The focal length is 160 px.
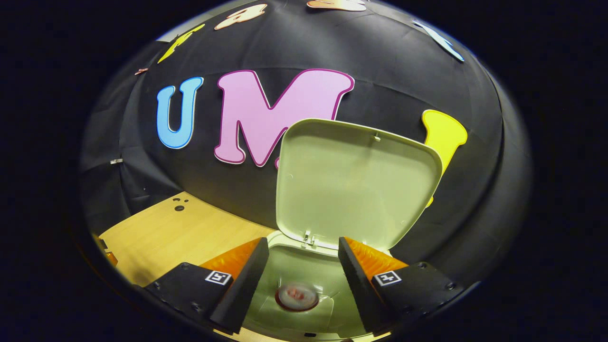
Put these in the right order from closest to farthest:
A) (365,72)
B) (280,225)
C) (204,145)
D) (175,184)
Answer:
(280,225), (365,72), (204,145), (175,184)

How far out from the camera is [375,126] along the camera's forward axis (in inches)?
11.17

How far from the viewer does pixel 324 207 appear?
0.176 meters

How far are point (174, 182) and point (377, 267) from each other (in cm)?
100.1

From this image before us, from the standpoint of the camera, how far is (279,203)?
18.7 cm

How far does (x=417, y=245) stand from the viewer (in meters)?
0.400

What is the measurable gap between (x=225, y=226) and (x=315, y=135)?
61.3cm

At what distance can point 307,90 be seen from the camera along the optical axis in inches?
11.03

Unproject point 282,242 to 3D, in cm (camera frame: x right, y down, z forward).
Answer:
(-3.1, 10.9, 20.6)

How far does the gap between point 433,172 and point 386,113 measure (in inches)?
8.13

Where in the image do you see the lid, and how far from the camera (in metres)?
(356, 183), 0.153 metres

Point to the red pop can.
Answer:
[297,297]

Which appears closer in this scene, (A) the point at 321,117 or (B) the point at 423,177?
(B) the point at 423,177

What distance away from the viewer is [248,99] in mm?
315

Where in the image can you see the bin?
(294, 266)

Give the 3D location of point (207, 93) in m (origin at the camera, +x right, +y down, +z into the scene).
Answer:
(-0.290, -0.284, 0.325)

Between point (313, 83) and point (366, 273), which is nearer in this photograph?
point (366, 273)

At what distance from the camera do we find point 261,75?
0.281 m

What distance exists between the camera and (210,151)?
1.376ft

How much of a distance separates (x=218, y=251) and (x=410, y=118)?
2.347 feet
